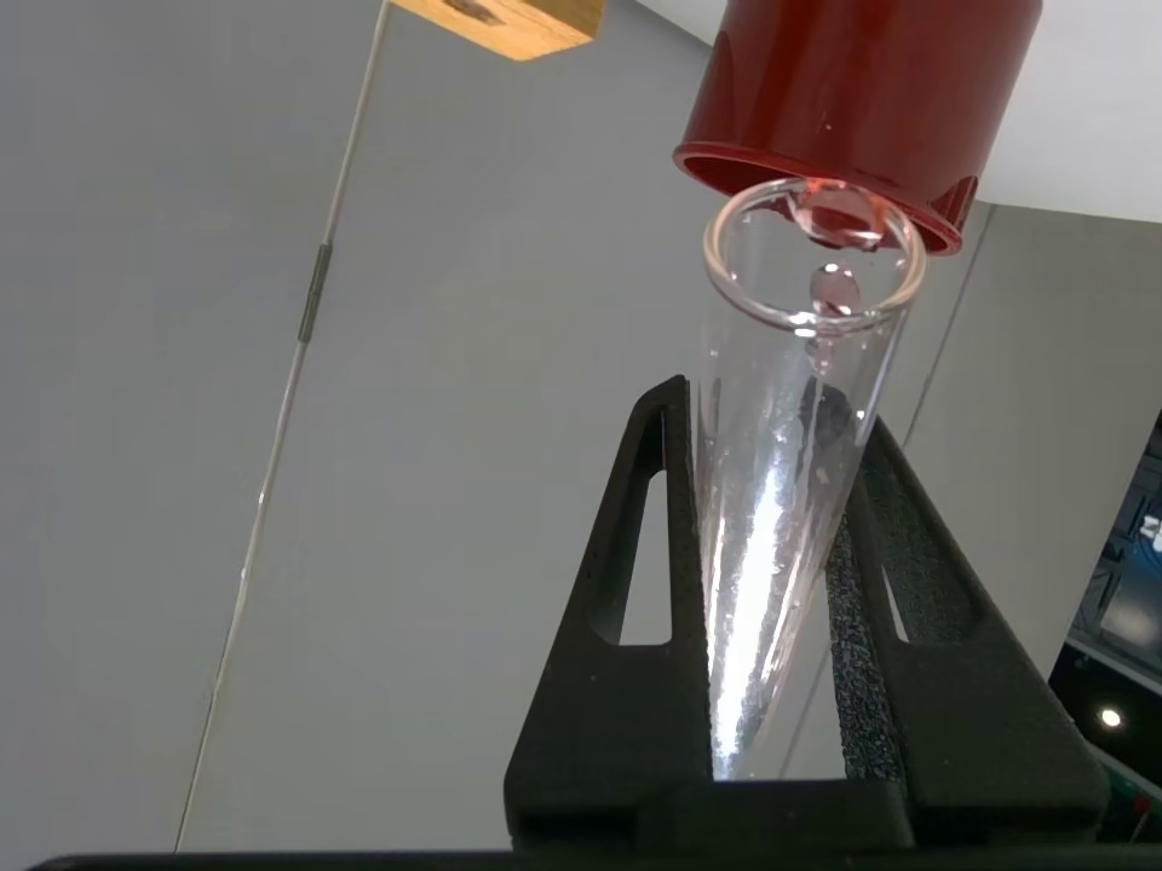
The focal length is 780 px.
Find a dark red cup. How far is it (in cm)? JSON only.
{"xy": [855, 86], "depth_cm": 17.6}
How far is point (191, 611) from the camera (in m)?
0.35
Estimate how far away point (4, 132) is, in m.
0.27
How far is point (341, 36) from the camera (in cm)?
31.4
